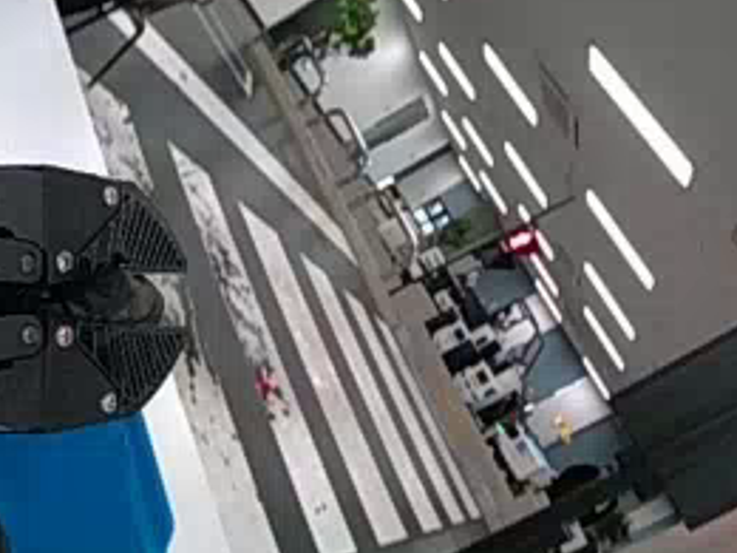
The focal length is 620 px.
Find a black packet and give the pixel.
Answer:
(111, 293)

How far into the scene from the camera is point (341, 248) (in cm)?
673.3

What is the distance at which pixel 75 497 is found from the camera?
296 mm

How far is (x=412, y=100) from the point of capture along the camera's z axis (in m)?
7.821

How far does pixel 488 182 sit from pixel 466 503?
4.044m

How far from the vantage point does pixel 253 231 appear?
391.2cm

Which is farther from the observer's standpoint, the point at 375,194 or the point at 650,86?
the point at 375,194

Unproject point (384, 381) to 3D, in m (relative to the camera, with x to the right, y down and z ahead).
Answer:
(0.130, 0.876, 5.115)

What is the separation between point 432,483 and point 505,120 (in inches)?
171.53

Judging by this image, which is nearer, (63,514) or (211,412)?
(63,514)

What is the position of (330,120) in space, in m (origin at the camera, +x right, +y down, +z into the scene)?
(-0.479, -1.955, 7.791)

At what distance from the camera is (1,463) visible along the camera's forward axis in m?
0.303

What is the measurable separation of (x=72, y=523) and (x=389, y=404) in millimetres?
4722

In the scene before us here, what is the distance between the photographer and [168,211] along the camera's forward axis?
2.784 meters

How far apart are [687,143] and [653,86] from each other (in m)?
0.431

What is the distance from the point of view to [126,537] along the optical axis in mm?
288

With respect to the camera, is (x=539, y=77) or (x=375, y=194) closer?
(x=539, y=77)

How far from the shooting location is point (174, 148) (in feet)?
10.835
